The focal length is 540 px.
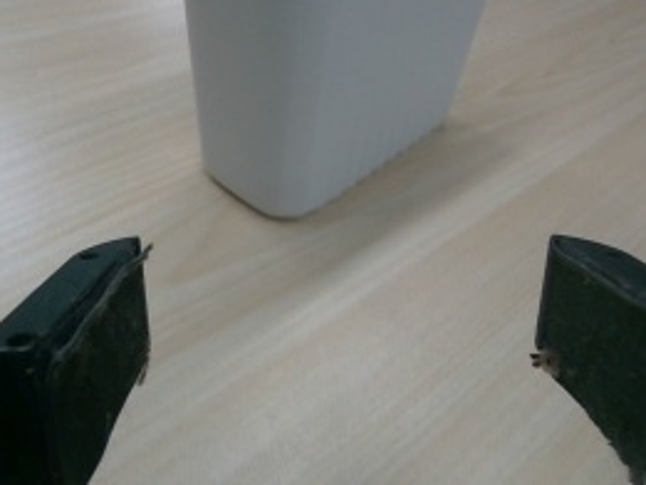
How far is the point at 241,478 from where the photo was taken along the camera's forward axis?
0.540 ft

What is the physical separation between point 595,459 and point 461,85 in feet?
0.796

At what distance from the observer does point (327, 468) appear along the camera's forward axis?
0.170m

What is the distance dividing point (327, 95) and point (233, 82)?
36 mm

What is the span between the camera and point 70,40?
0.346 meters

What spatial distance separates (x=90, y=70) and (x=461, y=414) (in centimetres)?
28.6

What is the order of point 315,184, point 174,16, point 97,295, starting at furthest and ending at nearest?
point 174,16
point 315,184
point 97,295

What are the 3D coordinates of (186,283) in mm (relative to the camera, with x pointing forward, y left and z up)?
(215, 55, -16)

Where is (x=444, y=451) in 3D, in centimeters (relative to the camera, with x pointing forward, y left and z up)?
(17.8, -3.9, -6.8)

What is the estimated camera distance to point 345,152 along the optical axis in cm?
23.2

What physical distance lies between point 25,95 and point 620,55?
41.4 cm

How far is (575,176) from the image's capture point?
0.294m

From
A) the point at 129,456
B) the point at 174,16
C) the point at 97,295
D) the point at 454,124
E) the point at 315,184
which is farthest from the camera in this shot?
the point at 174,16

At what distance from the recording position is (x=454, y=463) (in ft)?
0.577

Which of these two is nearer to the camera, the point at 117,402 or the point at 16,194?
the point at 117,402

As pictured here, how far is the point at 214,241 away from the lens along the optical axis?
0.763ft

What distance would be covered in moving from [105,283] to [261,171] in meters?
0.145

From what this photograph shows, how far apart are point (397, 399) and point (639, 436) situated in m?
0.117

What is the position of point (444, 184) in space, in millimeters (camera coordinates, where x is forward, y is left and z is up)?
(277, -62, 30)

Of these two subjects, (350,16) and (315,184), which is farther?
(315,184)

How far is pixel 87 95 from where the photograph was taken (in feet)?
0.988

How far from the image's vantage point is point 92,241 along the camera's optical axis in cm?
22.4

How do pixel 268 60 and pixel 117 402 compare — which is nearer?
pixel 117 402
